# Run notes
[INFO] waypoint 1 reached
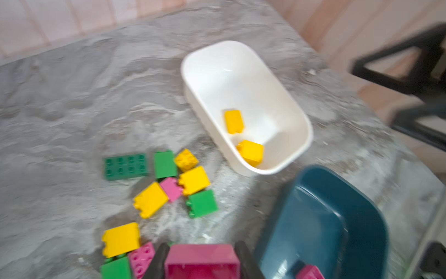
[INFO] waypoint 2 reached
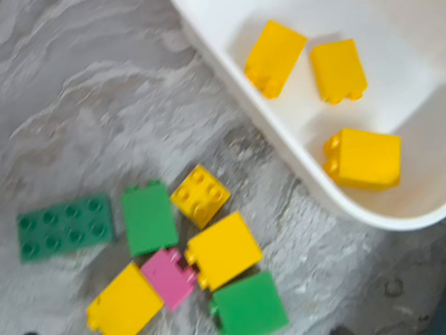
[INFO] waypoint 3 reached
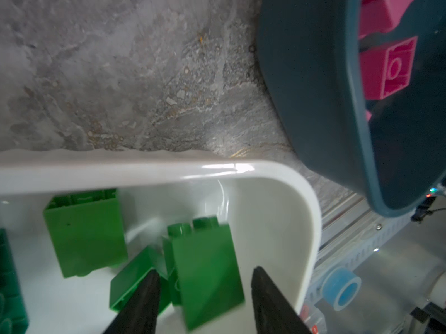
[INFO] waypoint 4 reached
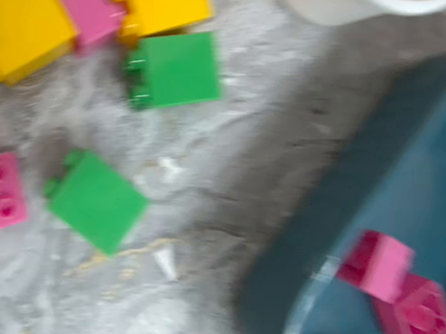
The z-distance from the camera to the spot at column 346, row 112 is 27.2 cm.
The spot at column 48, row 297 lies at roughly 19.6 cm from the camera.
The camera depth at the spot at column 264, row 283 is 21.9 cm.
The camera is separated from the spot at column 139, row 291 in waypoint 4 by 21.7 cm.
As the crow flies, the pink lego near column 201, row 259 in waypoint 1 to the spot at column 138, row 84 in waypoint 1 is 35.8 cm.
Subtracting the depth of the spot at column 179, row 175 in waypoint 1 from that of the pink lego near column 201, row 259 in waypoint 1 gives -23.6 cm.
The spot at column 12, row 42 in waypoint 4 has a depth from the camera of 15.4 cm.
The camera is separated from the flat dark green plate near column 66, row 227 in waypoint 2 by 27.1 cm.
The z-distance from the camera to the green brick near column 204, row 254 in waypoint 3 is 9.0 cm.
